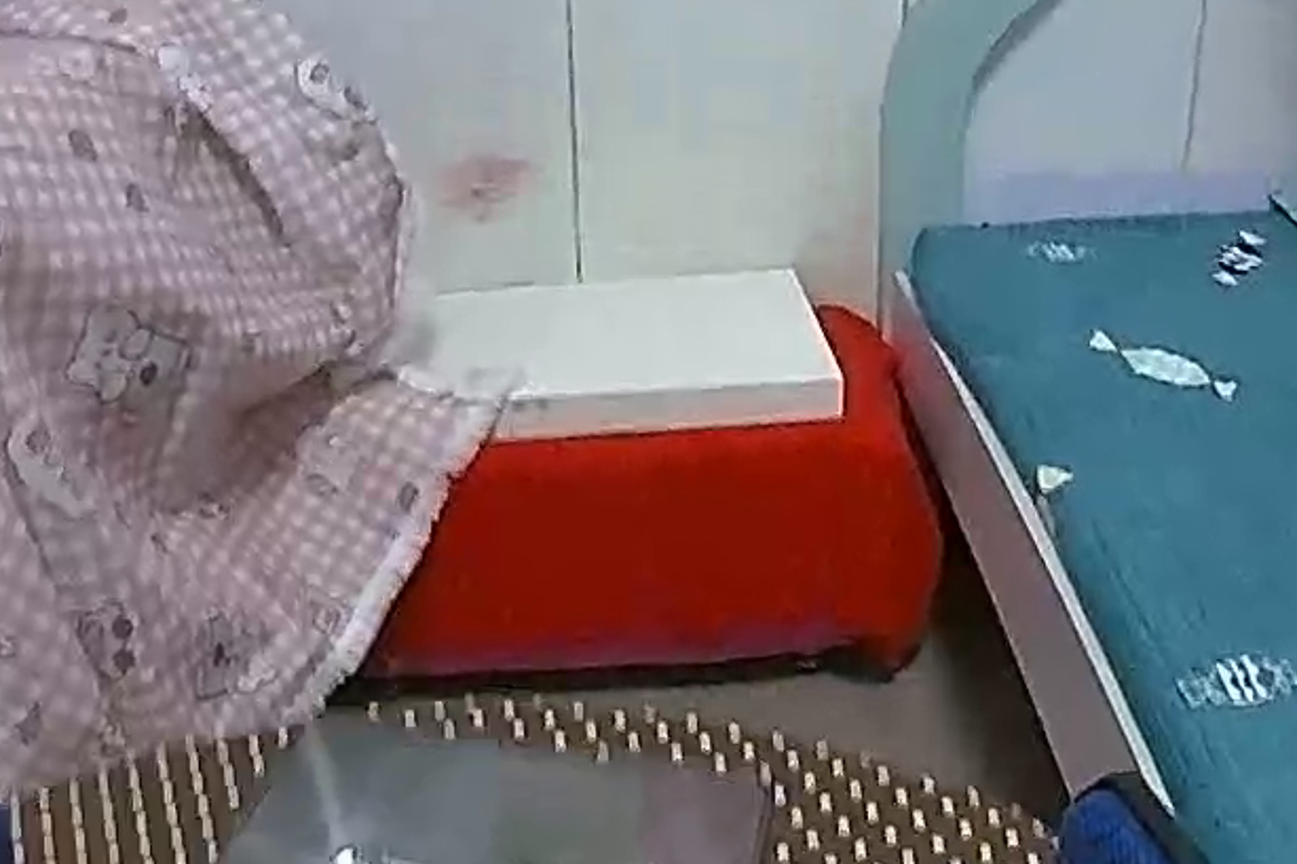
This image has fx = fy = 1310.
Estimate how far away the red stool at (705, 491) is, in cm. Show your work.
True size ~ 50.9 cm
Edge pixels: (451, 496), (929, 487)
Size in pixels = sqrt((929 - 451)**2 + (496 - 487)**2) = 478 px
Distance = focal length * true size / size in pixels = 1310 * 50.9 / 478 = 139.5 cm
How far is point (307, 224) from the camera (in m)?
1.238
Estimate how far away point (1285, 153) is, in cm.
149.4
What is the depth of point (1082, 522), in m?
1.033
